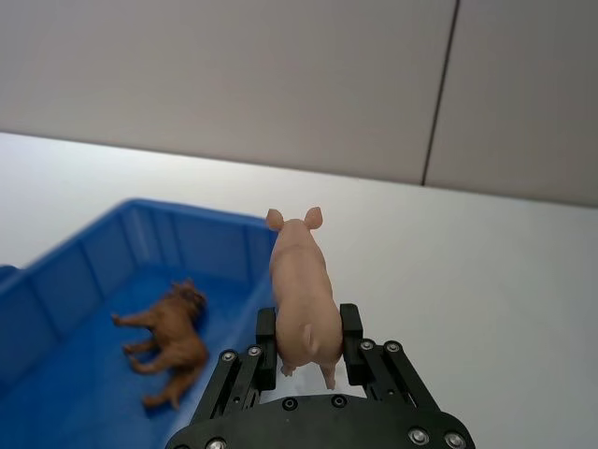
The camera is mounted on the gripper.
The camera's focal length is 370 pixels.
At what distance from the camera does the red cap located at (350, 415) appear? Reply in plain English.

I don't see the red cap anywhere in the frame.

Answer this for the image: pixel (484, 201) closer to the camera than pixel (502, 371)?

no

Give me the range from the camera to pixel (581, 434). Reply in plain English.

I'd estimate 23.8 centimeters.

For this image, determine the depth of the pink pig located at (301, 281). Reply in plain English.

Its depth is about 17.1 centimeters.

